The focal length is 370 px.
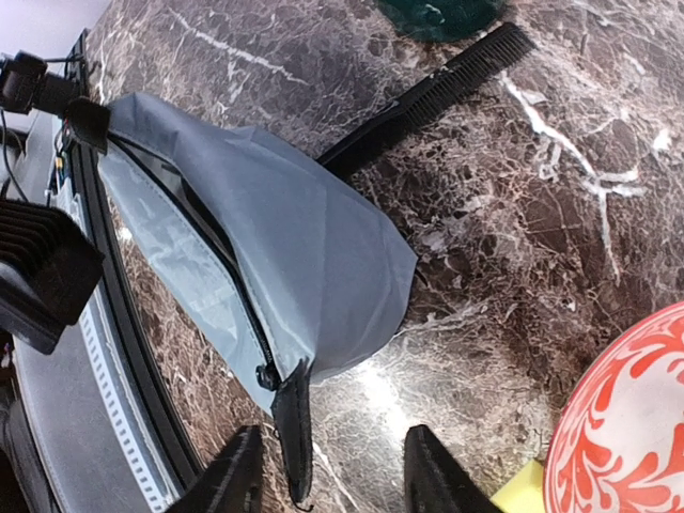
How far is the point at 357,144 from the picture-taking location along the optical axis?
0.209m

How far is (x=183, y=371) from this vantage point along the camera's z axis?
0.879 ft

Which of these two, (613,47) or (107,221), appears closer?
(613,47)

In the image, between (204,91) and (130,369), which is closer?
(204,91)

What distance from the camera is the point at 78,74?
0.453 metres

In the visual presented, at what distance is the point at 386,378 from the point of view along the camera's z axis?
191 millimetres

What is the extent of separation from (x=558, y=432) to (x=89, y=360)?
43.9 centimetres

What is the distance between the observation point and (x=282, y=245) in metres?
0.111

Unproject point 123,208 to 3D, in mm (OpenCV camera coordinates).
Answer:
(-116, -27, 181)

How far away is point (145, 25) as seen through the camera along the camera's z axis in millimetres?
365

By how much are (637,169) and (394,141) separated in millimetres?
134

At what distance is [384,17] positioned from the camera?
0.677 feet

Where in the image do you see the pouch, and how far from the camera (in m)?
(299, 246), 0.113 m

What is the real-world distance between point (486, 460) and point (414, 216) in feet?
0.448

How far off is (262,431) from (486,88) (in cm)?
25.4

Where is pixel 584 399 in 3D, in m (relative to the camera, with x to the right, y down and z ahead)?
(0.094, 0.053, 0.107)

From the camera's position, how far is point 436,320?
0.181m

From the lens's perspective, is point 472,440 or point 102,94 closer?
point 472,440

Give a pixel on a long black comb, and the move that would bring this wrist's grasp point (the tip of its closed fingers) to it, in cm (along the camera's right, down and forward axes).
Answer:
(449, 86), offset (6.5, -14.7, 8.8)
